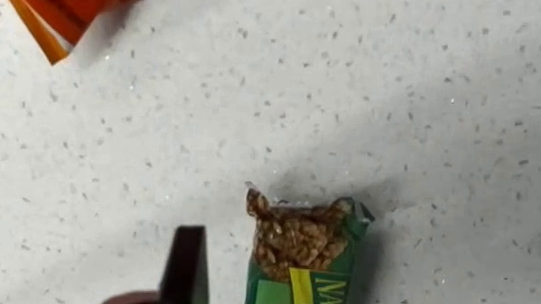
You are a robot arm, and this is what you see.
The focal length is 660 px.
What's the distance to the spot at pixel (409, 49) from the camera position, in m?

roughly 0.251 m

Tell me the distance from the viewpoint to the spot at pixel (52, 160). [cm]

roughly 27.0 cm

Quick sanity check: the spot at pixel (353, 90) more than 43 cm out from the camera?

no

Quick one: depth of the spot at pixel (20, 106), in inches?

roughly 10.4 in

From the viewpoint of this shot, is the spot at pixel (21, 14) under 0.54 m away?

yes

